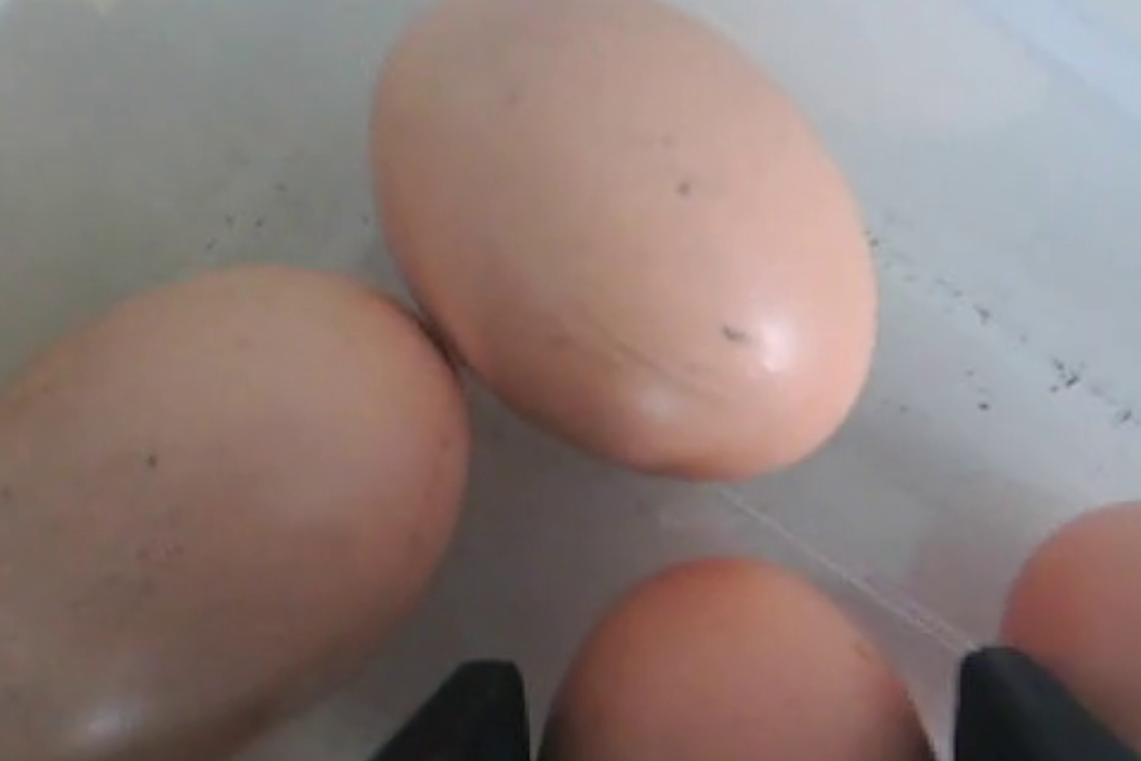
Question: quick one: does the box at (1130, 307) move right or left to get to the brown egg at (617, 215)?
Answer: left

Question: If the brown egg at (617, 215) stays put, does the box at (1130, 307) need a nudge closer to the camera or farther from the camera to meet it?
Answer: closer

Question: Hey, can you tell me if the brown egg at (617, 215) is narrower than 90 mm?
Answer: yep

